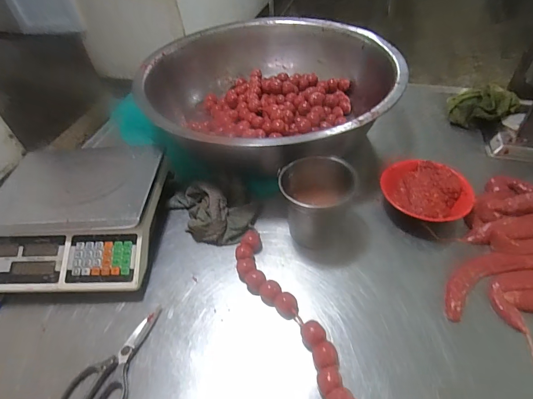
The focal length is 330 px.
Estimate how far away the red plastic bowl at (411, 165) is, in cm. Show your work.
Opposite edges: (379, 181), (475, 200)
Physical size: about 20.3 cm
Size in pixels = sqrt((475 - 379)^2 + (200 - 181)^2) = 98 px
Distance from the camera = focal length * physical size / size in pixels = 330 * 20.3 / 98 = 68.4 cm
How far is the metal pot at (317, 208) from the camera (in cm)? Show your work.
Opposite edges: (313, 156), (313, 248)
Physical size: about 17.6 cm
Size in pixels = 248 - 156 = 92 px
Distance from the camera = focal length * physical size / size in pixels = 330 * 17.6 / 92 = 63.1 cm
